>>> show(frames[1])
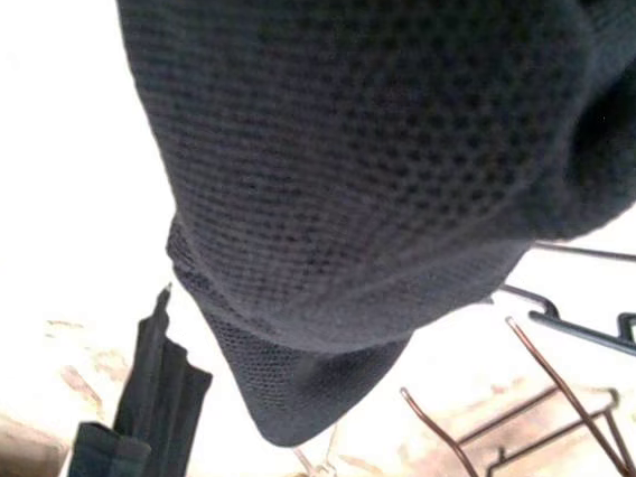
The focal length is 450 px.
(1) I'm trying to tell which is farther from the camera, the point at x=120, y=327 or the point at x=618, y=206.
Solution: The point at x=120, y=327, it's more distant.
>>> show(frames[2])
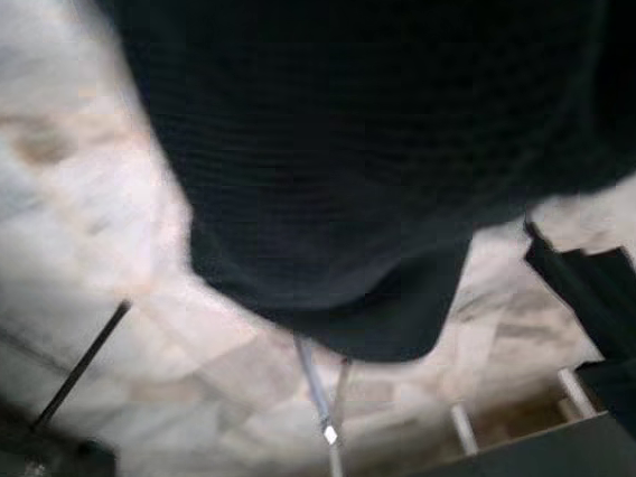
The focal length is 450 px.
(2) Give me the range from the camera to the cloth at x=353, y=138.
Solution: About 7.0 cm.
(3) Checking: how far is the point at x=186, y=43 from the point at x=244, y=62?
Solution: They're about 1.1 cm apart.
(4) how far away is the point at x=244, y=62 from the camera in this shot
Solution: 7.1 cm or so.
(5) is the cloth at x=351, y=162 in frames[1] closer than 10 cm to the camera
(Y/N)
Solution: Y
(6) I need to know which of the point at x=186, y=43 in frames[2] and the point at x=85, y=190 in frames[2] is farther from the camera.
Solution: The point at x=85, y=190 in frames[2], it's more distant.
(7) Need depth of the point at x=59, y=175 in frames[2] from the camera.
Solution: 86.2 cm.
